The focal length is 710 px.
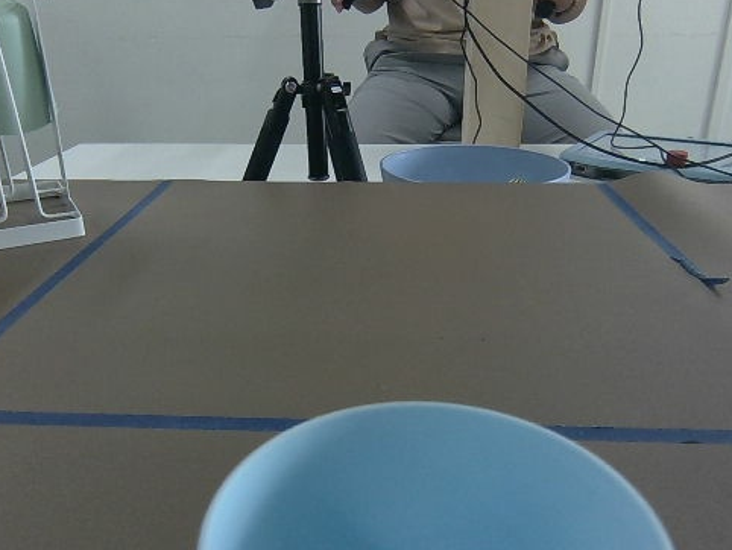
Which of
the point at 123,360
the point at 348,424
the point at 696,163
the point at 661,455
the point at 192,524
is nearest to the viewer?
the point at 348,424

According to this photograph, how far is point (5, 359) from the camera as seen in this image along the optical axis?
347 millimetres

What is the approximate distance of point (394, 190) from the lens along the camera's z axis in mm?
639

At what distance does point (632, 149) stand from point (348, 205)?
69.5 cm

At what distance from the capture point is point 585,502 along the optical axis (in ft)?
0.420

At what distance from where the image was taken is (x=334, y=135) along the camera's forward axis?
695 mm

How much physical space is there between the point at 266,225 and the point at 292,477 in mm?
421

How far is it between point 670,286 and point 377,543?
343 millimetres

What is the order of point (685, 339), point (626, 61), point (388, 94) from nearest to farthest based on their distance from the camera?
1. point (685, 339)
2. point (388, 94)
3. point (626, 61)

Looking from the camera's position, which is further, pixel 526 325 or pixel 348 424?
pixel 526 325

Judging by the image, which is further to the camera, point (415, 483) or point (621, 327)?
point (621, 327)

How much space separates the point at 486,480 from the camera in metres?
0.142

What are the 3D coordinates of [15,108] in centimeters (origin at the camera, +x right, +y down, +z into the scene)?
(-25.1, -11.9, 50.6)

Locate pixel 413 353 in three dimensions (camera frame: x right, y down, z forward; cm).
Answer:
(2.4, 3.9, 35.4)

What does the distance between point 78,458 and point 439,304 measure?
0.703 feet

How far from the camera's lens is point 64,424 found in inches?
11.57

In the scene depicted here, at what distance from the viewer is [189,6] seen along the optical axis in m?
2.384

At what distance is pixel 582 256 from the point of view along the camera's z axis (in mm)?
482

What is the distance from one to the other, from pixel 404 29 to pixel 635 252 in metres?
1.255

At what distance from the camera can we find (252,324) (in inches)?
15.17

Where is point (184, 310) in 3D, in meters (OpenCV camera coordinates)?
(-0.104, 0.020, 0.402)

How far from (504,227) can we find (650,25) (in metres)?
2.216

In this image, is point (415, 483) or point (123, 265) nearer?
point (415, 483)
